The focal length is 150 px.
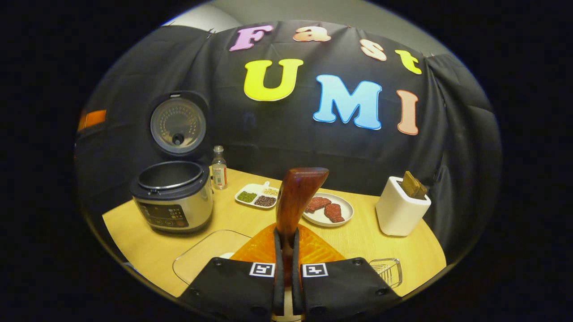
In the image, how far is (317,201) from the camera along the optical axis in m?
0.54

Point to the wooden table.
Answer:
(134, 223)

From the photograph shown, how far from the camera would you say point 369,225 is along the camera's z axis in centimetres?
40.0

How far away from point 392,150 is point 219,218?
909 mm

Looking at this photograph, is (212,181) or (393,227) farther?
(212,181)

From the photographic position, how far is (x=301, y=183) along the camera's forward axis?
0.10m

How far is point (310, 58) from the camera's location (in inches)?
23.49

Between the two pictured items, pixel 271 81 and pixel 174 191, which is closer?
pixel 174 191

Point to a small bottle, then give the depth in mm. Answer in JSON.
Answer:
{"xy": [219, 169], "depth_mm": 532}

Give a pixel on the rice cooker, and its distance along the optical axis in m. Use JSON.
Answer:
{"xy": [172, 201], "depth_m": 0.225}

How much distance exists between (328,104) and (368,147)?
1.091 feet

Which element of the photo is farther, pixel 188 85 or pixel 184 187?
pixel 188 85

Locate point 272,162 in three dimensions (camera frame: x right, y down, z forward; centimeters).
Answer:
(-8.5, -0.8, 79.1)

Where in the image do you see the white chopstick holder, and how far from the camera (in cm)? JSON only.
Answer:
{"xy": [401, 210], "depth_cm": 29.6}

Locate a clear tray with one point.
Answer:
(206, 250)

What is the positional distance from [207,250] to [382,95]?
1063 millimetres

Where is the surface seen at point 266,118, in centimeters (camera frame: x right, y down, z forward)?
(-11.4, -27.6, 72.8)

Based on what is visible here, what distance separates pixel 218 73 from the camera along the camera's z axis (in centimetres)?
64.1

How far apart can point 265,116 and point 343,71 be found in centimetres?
53.8

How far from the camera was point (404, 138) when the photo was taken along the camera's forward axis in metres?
0.63

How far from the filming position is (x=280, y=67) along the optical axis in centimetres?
63.0

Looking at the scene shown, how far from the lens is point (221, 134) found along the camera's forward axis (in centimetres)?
79.2

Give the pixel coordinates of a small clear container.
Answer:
(387,271)
